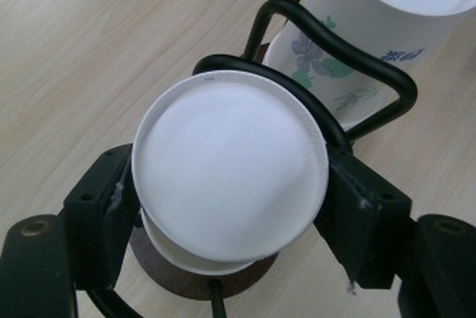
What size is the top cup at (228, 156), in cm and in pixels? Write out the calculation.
Actual size ≈ 5.0 cm
Endpoints: (209, 72), (252, 261)
Size in pixels = √((252 - 209)² + (261 - 72)²) = 194 px
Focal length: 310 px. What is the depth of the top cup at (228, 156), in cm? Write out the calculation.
Depth = focal length · actual size / size in pixels = 310 · 5.0 / 194 = 8.0 cm
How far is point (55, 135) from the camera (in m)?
0.236
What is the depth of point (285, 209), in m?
0.077
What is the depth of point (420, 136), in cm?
23.9
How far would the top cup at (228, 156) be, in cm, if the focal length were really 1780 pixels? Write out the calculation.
Depth = focal length · actual size / size in pixels = 1780 · 5.0 / 194 = 45.9 cm
